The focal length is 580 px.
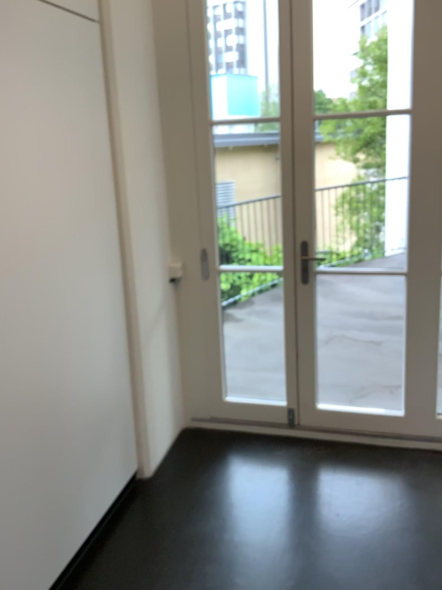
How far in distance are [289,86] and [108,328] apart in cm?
145

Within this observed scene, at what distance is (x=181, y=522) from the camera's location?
2593mm

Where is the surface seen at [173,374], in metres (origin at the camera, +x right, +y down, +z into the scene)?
(-0.27, 0.45, 3.32)

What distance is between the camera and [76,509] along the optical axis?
2360mm

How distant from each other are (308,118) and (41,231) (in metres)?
1.49

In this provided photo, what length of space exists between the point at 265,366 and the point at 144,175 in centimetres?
179

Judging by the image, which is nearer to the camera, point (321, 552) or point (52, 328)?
point (52, 328)

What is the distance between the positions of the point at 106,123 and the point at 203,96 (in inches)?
26.1

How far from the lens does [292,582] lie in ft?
7.30

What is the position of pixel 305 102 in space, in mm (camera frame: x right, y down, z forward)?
(415, -945, 2819)

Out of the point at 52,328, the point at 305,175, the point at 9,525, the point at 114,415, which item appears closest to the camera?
the point at 9,525

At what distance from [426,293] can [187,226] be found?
129 centimetres

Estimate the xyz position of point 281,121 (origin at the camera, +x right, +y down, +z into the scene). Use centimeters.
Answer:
(30, -86, 286)

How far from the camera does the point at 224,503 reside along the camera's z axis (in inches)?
107

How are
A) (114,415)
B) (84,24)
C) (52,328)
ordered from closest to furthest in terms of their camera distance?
(52,328) < (84,24) < (114,415)

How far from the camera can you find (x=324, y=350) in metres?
4.36

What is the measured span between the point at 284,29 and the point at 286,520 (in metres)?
2.26

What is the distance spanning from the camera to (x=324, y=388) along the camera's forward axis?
3.85 metres

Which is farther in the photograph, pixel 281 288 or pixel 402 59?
pixel 281 288

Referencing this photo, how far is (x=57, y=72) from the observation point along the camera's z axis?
2.11 metres

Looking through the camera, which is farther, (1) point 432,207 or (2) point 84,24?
(1) point 432,207

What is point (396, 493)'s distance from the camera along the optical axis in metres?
2.73

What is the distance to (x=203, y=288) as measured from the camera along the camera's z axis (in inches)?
127
